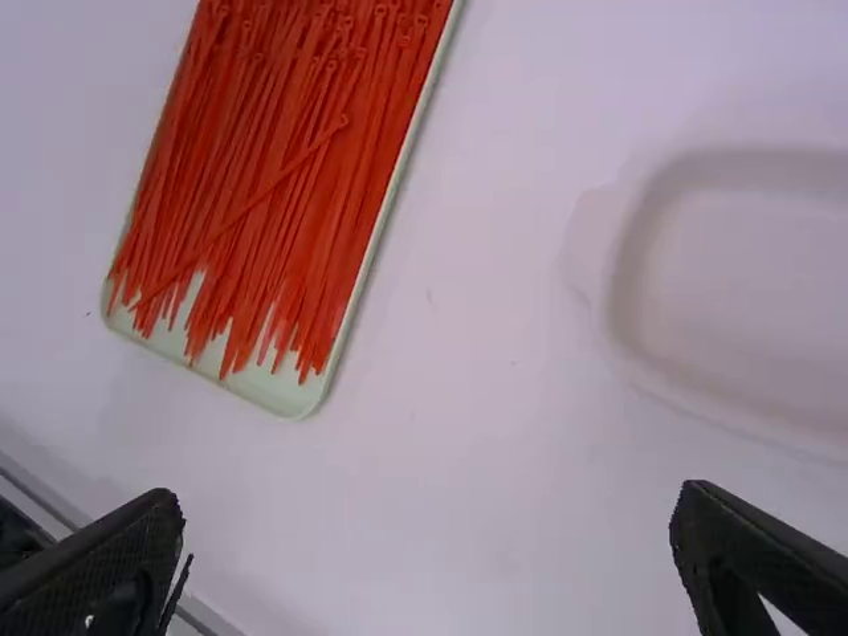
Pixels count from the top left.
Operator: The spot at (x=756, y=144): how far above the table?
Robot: 3.8 centimetres
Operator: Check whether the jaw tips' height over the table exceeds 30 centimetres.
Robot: no
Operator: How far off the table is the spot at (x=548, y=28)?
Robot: 0.0 centimetres
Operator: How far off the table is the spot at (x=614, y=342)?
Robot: 4.0 centimetres
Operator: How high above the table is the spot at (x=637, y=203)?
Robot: 4.0 centimetres
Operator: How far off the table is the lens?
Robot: 33.1 centimetres
